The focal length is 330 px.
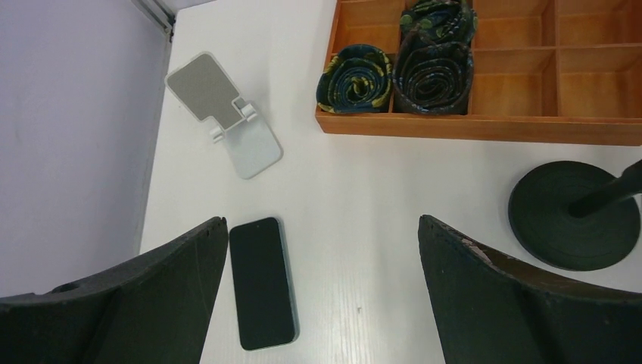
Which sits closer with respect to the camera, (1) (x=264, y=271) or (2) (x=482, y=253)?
(2) (x=482, y=253)

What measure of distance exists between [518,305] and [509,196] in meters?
0.324

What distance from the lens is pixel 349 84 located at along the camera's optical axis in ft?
1.322

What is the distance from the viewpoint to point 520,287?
73 mm

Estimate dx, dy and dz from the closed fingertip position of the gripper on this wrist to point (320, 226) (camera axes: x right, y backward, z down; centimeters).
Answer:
(-0.5, -25.0, 3.4)

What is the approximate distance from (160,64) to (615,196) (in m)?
0.664

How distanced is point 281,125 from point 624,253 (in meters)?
0.402

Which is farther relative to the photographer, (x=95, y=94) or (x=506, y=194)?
(x=95, y=94)

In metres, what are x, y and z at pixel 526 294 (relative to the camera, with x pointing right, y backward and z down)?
(0.043, -0.069, 0.024)

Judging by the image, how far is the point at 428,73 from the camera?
38.2 cm

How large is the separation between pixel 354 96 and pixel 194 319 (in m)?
0.339

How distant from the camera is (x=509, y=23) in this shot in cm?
41.2

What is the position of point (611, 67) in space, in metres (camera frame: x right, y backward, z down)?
(0.313, -0.356, -0.126)

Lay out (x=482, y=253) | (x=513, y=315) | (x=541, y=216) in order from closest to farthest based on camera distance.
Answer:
(x=513, y=315)
(x=482, y=253)
(x=541, y=216)

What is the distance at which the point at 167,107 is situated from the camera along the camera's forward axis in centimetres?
51.9

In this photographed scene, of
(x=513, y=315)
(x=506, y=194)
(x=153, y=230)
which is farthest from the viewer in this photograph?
(x=153, y=230)

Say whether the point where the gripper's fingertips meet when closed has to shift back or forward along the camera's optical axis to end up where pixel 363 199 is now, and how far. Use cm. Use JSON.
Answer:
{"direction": "forward", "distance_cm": 24.6}

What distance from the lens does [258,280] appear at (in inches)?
15.34

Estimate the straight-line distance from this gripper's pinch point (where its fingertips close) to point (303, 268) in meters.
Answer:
0.255

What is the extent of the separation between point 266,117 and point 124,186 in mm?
250

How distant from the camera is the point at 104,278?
3.21 inches

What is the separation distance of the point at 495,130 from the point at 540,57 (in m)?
0.096

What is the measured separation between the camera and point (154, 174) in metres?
0.487

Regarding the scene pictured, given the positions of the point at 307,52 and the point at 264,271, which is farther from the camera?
the point at 307,52

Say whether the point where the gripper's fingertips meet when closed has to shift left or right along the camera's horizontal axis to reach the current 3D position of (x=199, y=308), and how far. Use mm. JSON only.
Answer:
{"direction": "left", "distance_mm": 43}

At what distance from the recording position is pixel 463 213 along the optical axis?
362 mm

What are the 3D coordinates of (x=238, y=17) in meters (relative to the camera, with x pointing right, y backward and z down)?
(-0.146, -0.542, -0.275)
